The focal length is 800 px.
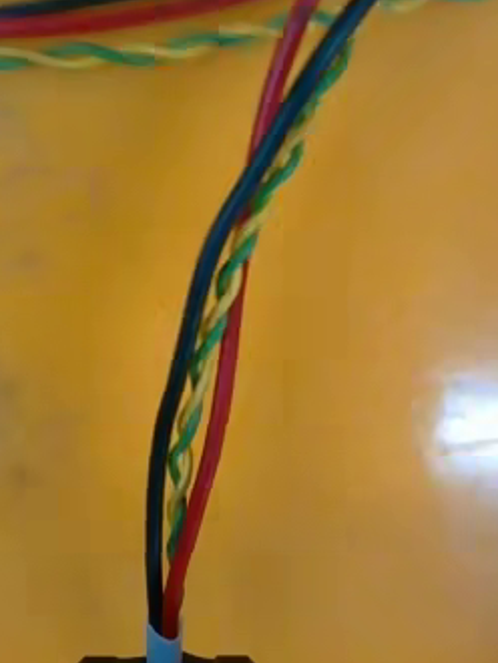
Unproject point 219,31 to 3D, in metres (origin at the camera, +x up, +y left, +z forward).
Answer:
(0.032, 0.003, 0.082)

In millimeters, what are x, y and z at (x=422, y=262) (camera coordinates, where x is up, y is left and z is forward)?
(9, -21, 100)

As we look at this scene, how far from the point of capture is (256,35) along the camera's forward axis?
0.272 ft

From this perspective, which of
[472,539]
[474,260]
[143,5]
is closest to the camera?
[143,5]

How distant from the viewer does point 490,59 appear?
8.8 centimetres

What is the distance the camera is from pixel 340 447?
0.114 meters

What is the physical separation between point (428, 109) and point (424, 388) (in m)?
0.038

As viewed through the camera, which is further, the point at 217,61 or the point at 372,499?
the point at 372,499

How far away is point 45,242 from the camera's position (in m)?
0.093

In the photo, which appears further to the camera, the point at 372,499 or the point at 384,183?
the point at 372,499

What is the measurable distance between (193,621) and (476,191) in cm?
8.1

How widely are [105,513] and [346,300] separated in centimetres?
4.8

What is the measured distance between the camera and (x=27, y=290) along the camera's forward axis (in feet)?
0.317

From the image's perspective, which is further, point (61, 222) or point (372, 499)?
point (372, 499)

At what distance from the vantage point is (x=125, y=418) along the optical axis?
0.108 metres

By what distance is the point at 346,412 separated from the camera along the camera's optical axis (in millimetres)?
111

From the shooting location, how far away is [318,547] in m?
0.124

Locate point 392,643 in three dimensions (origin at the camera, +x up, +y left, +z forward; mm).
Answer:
(-52, -24, 137)

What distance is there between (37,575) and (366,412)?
5.7cm

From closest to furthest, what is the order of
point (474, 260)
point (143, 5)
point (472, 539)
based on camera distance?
point (143, 5)
point (474, 260)
point (472, 539)

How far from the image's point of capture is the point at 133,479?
11.4 centimetres
